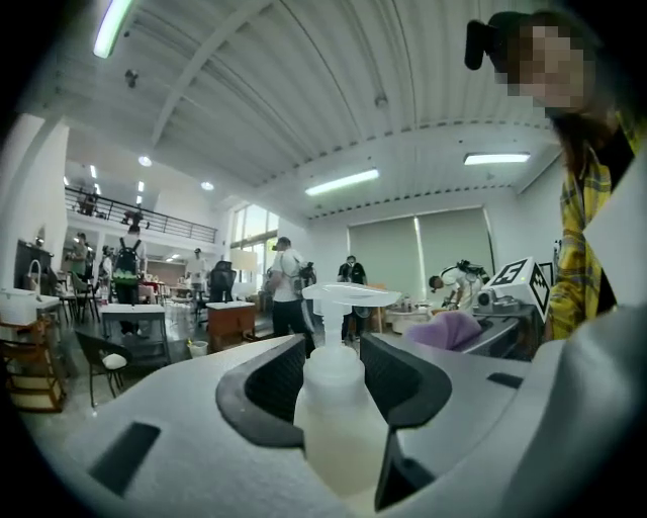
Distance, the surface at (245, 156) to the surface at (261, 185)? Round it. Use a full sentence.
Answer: The surface at (261, 185) lies at a distance from the surface at (245, 156) of about 0.8 meters.
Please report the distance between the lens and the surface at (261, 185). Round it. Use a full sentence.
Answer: The camera sees the surface at (261, 185) at a depth of 2.6 meters.
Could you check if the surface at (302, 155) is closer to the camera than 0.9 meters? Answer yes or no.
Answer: no
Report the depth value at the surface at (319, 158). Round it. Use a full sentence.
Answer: The camera is separated from the surface at (319, 158) by 2.1 meters.
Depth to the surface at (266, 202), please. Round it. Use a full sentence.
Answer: Measured from the camera, the surface at (266, 202) is 3.0 meters away.
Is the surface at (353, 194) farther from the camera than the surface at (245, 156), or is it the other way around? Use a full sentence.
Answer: For the surface at (353, 194) versus the surface at (245, 156), the deeper object is the surface at (353, 194).
